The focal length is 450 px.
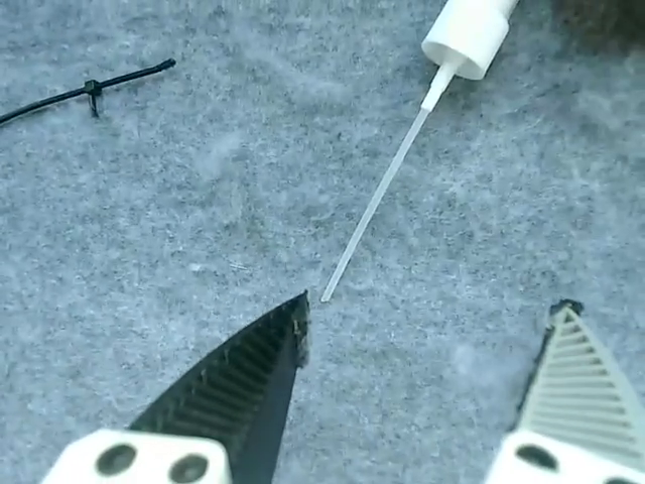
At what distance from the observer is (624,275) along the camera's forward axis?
16.5 cm

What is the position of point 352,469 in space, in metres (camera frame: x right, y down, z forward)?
(0.013, 0.096, 0.193)

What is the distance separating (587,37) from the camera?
15.3 cm

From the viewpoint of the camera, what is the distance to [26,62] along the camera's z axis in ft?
0.581

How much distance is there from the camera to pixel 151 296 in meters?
0.188

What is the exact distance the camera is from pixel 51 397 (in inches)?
8.00

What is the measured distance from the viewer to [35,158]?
0.184 metres

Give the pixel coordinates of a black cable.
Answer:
(86,90)

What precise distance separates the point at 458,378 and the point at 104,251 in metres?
0.152

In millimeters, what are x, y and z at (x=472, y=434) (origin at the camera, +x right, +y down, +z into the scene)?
(60, 77, 184)

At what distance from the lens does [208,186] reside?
0.177m

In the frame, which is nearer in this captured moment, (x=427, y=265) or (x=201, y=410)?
(x=201, y=410)

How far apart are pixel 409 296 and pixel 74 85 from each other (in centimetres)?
15.3

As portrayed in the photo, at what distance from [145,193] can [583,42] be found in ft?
0.548

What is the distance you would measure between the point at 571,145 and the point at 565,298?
0.056 m

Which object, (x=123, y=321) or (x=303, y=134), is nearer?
(x=303, y=134)

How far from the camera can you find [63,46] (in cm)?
17.4
